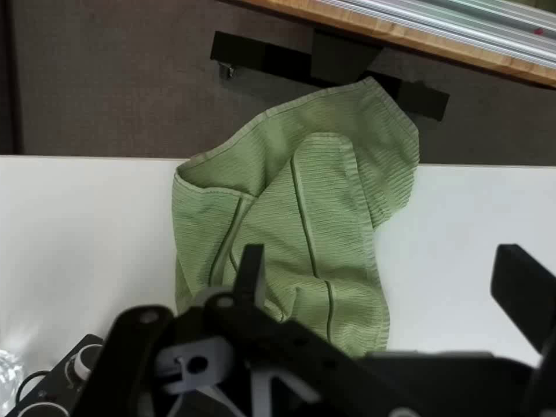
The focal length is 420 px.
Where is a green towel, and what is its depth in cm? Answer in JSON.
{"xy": [299, 186], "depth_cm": 45.5}
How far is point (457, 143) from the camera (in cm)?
123.7
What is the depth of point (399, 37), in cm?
45.8
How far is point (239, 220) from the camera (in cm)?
47.5
